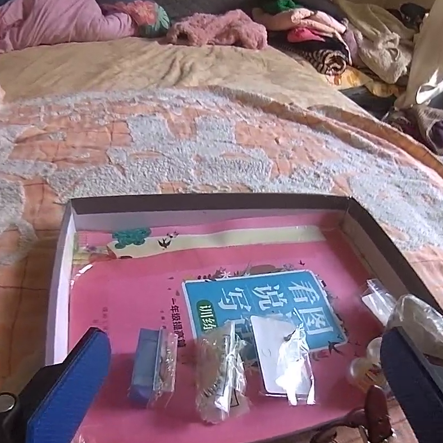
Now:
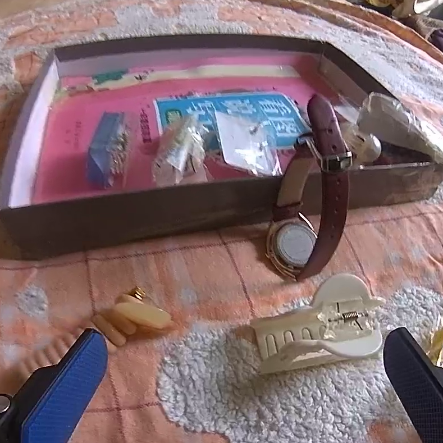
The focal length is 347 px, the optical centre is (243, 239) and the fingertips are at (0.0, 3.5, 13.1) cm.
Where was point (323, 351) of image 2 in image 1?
out of view
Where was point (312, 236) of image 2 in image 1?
out of view
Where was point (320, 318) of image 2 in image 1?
out of view
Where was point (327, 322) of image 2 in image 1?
out of view
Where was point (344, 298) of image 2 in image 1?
out of view
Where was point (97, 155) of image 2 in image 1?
[142, 389]
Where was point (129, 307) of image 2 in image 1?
out of view
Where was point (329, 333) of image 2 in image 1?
out of view
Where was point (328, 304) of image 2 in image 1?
out of view
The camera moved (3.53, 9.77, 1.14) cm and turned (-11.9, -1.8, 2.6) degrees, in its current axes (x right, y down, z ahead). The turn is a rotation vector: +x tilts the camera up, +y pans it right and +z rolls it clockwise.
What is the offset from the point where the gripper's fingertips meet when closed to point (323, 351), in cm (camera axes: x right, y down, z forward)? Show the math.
Same point in image 1: out of view, so can't triangulate
Depth ≈ 13.7 cm
Right of the camera ≈ 3.3 cm
Down from the camera ≈ 4.7 cm
From the fingertips = (right, down, depth) - fingertips = (3.3, 4.7, 13.7) - (0.0, 3.5, 13.1) = (3.3, 1.2, 0.6) cm
Between the fingers? maybe
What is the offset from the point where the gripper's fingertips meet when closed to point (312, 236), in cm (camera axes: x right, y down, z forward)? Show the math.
Same point in image 1: out of view, so can't triangulate
Depth ≈ 19.4 cm
Right of the camera = (x - centre x) * depth / focal length = (312 - 243) * 19.4 / 347 = 3.9 cm
Down from the camera = (y - centre y) * depth / focal length = (236 - 239) * 19.4 / 347 = -0.2 cm
From the fingertips = (right, down, depth) - fingertips = (3.9, -0.2, 19.4) - (0.0, 3.5, 13.1) = (3.9, -3.7, 6.3) cm
Between the fingers? no
